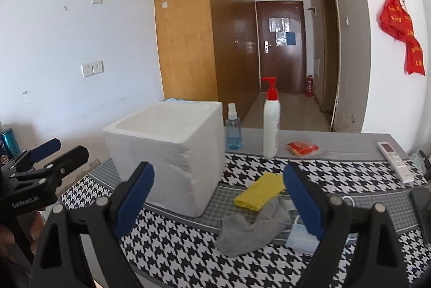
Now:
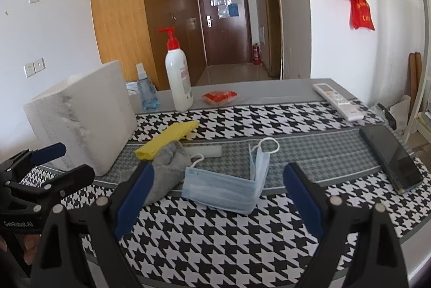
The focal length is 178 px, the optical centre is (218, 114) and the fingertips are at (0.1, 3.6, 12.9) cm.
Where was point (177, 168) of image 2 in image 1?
[282, 222]
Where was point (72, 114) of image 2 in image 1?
[187, 165]
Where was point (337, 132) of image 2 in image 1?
[393, 193]
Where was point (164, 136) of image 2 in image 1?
[262, 187]
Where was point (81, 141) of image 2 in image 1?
[189, 189]
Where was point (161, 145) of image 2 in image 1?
[264, 198]
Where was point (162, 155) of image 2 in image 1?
[270, 209]
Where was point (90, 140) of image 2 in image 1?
[196, 187]
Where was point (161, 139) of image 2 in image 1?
[260, 189]
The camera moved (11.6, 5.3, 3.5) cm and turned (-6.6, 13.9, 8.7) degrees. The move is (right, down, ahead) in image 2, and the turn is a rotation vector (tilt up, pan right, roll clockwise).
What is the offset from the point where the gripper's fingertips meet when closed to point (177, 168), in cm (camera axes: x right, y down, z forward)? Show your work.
Same point in image 1: (282, 222)
Lens distortion: too large to triangulate
Depth ≈ 22.9 cm
Right of the camera ≈ -5.5 cm
Down from the camera ≈ 7.2 cm
Offset = (right, down, depth) − fingertips = (-5.5, 7.2, 22.9) − (0.1, 3.6, 12.9) = (-5.6, 3.6, 10.0) cm
Between the fingers? no
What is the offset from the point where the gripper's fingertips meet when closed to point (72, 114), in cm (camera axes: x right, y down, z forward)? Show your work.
Same point in image 1: (187, 165)
Lens distortion: too large to triangulate
Depth ≈ 18.7 cm
Right of the camera ≈ -20.4 cm
Down from the camera ≈ -0.1 cm
Offset = (right, down, depth) − fingertips = (-20.4, -0.1, 18.7) − (0.1, 3.6, 12.9) = (-20.5, -3.7, 5.8) cm
Between the fingers? no
